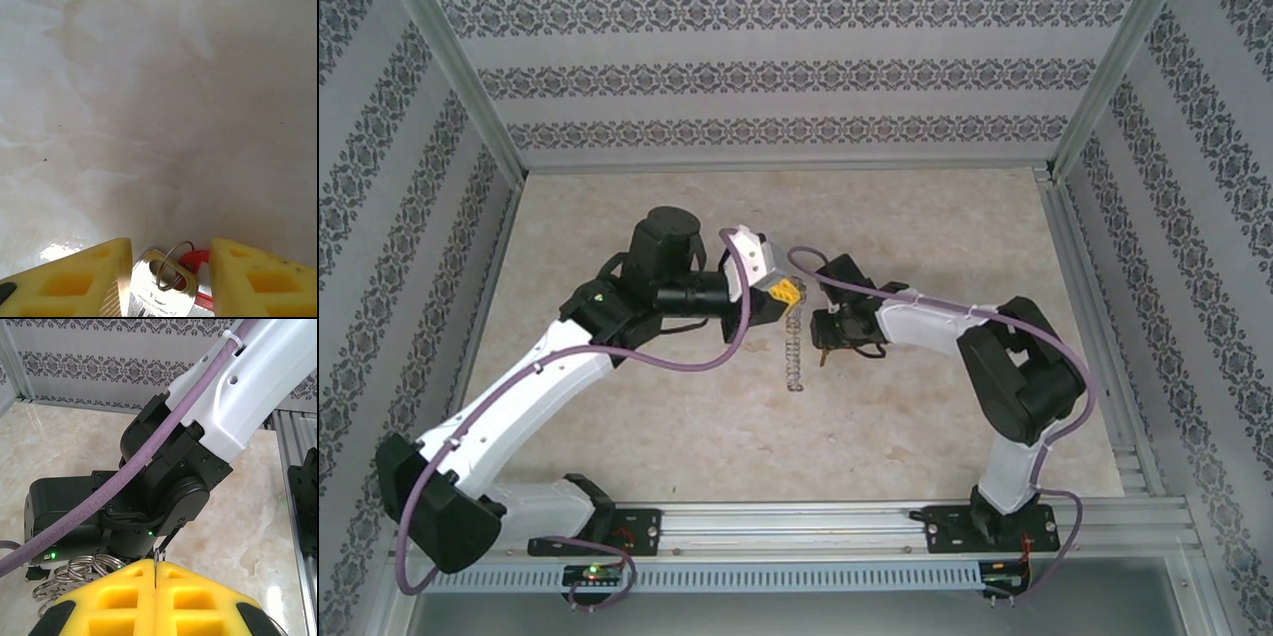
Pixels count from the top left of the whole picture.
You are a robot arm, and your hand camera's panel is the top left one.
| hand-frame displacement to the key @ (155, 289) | 0.5 centimeters to the left / 2.3 centimeters down / 0.4 centimeters forward |
